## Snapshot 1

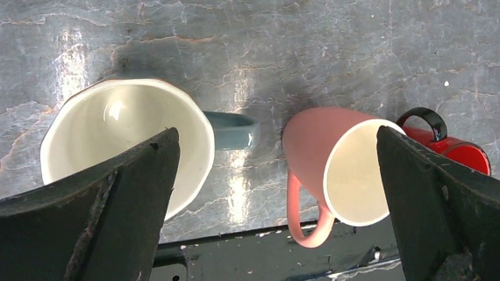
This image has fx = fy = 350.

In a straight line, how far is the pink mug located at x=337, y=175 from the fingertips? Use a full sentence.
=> The separation between the fingertips and the pink mug located at x=337, y=175 measures 15.9 cm.
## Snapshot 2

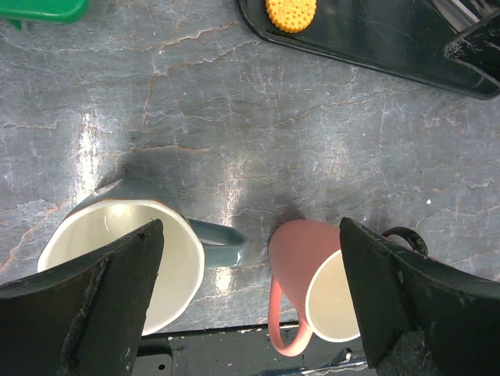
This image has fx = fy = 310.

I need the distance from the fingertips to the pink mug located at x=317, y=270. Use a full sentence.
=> The pink mug located at x=317, y=270 is located 9.4 cm from the end effector's fingertips.
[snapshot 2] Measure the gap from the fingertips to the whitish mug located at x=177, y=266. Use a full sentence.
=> The Euclidean distance from the gripper fingertips to the whitish mug located at x=177, y=266 is 7.3 cm.
